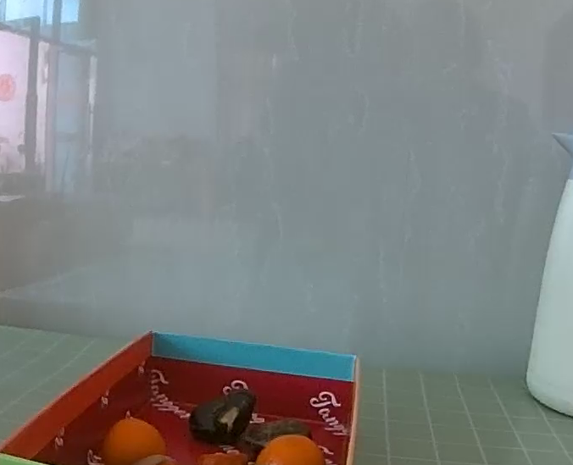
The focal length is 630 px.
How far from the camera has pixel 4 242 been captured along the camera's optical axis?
713 millimetres

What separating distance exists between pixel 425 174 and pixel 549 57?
18.9 centimetres

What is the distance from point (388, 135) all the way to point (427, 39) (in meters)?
0.112

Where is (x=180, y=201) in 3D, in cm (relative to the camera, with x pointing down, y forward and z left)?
(-3.5, 67.9, 11.3)

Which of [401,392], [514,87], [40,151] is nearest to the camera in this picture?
[401,392]

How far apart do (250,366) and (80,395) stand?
15.2 cm

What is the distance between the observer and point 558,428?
0.492 metres

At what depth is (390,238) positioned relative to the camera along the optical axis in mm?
651

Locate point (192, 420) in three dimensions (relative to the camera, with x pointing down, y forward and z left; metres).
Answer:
(0.131, 0.425, 0.065)

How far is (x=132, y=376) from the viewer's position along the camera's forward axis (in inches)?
17.68

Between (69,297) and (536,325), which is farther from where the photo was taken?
(69,297)

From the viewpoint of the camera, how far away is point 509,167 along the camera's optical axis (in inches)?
24.73

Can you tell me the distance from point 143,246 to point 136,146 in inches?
4.36

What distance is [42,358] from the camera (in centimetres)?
56.9

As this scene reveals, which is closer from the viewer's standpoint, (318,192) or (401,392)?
(401,392)

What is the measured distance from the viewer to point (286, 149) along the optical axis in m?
0.660

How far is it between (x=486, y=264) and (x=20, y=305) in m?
0.535

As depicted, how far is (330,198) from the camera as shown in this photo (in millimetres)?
657

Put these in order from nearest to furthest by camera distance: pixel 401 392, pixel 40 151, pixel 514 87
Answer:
pixel 401 392 < pixel 514 87 < pixel 40 151

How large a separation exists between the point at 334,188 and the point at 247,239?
0.347 feet

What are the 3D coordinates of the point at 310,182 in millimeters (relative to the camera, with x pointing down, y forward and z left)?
(-52, 659, -25)

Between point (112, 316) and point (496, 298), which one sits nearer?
point (496, 298)

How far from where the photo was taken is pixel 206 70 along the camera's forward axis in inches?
26.24
